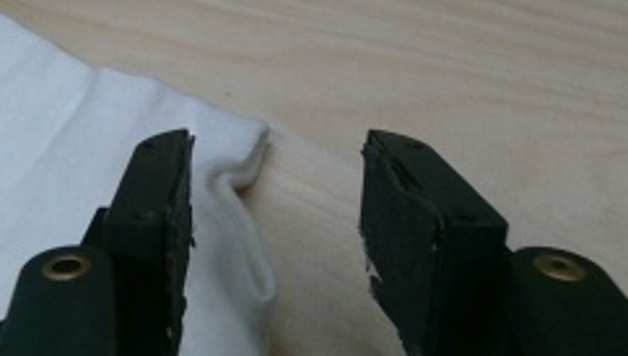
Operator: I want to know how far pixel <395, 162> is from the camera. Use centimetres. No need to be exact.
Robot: 9 centimetres
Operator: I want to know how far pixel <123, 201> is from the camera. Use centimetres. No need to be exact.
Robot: 7 centimetres
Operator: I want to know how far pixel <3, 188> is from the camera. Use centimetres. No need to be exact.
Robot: 15 centimetres
